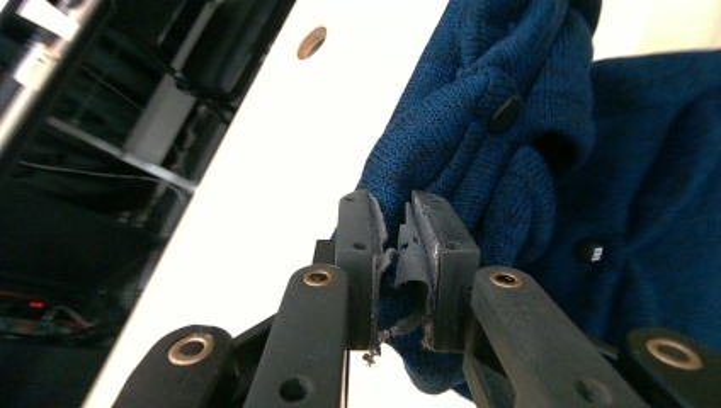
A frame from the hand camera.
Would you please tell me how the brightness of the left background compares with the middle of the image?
The left background is much darker
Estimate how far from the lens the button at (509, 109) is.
about 0.099 meters
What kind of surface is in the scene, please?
A white tabletop
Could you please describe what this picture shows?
A dark robotic gripper with worn pads is positioned at a crumpled blue knitted garment with buttons, which lies on a pale tabletop.
